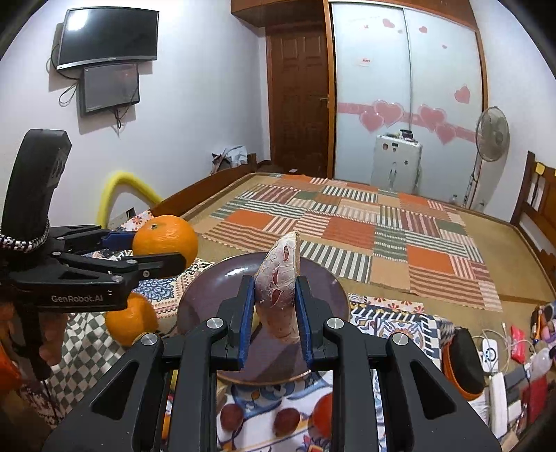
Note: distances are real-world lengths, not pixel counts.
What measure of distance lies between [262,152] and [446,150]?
226.0 centimetres

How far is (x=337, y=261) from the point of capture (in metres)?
0.604

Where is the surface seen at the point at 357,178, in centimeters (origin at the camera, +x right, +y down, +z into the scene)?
(82.6, -50.6, 192.1)

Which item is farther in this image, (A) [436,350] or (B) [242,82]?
(B) [242,82]

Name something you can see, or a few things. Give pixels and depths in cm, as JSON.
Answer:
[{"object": "pink peeled pomelo wedge", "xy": [280, 299], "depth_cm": 10.5}]

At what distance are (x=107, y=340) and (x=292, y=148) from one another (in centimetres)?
277.0

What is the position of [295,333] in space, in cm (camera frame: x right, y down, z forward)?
(1.5, 6.4, 12.4)

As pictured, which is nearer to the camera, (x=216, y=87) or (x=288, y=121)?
(x=216, y=87)

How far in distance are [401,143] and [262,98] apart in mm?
1929

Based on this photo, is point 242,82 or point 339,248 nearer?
point 339,248

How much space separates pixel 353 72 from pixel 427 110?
0.743 m

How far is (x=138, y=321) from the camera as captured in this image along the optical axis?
7.16 inches

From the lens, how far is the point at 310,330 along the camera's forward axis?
0.071 meters

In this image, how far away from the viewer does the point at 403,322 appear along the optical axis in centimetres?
21.1

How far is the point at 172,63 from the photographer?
1128 millimetres

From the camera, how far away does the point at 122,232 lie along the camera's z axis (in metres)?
0.173

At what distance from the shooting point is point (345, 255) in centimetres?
63.0

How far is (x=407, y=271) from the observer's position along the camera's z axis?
53.9 cm
